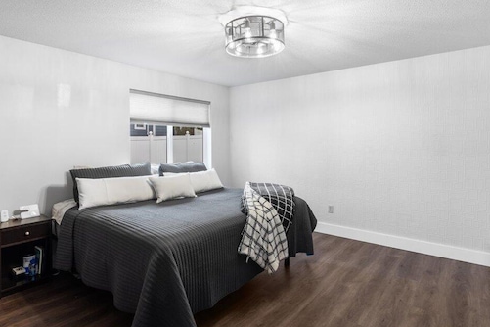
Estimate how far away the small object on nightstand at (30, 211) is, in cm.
289.8
